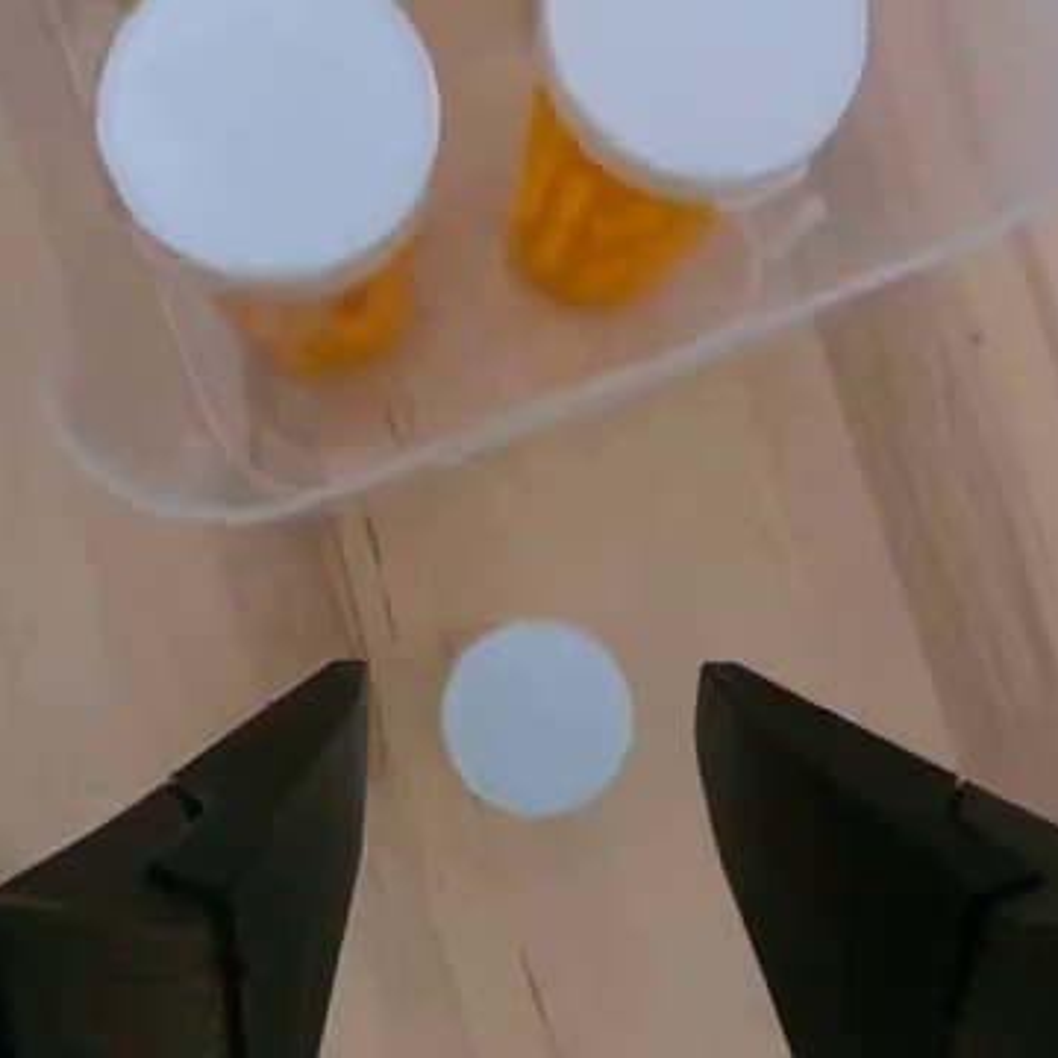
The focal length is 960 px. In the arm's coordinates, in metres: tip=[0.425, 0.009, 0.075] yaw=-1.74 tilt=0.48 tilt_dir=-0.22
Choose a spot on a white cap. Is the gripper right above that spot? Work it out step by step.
White cap: pixel (268, 107)
Going straight down, the gripper lands at: (522, 684)
Gap right in the picture ≈ -0.037 m
Gap up in the picture ≈ 0.080 m
Picture right, in the arm's axes = (cos(yaw), sin(yaw)) = (cos(-1.74), sin(-1.74)) = (-0.168, -0.986)
Picture up, in the arm's axes = (-sin(yaw), cos(yaw)) = (0.986, -0.168)
Move = gap right × picture right + gap up × picture up = -0.037 × (-0.168, -0.986) + 0.080 × (0.986, -0.168) = (0.085, 0.023) m
New position = tip + move = (0.425, 0.009) + (0.085, 0.023) = (0.510, 0.032) m
Length of the move = √(0.085² + 0.023²) = 0.088 m
Lined up (within 0.02 m)? 0.088 ≥ 0.02, so no
